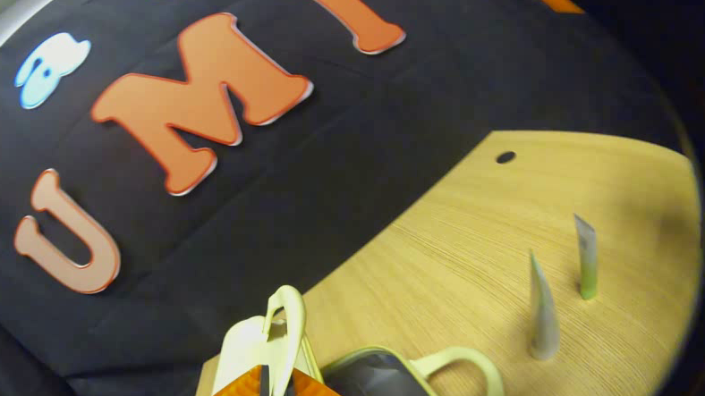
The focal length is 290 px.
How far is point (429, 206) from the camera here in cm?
59.6

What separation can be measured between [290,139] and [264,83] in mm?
137

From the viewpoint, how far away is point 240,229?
54.1 centimetres

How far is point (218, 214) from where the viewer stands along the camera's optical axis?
51.6 cm

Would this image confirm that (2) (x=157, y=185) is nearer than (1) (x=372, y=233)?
Yes

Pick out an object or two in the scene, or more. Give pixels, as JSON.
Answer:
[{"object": "lid", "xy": [238, 349]}, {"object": "small pale-yellow suitcase", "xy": [390, 393]}]

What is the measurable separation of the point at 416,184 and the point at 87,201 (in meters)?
0.726

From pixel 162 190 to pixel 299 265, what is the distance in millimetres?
348

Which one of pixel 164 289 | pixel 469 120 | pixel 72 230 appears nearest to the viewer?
pixel 72 230

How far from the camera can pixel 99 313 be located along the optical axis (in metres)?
0.398

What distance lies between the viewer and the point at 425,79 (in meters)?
0.613

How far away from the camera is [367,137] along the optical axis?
594 mm

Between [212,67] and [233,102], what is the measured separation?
93 millimetres

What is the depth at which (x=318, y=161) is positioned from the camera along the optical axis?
566mm

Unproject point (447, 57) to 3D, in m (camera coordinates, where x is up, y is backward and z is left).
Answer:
(0.422, -0.635, -0.278)

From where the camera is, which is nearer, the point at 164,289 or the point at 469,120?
the point at 164,289

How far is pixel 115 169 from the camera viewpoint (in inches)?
15.78

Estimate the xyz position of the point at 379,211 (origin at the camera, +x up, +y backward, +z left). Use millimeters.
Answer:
(-33, -641, -62)
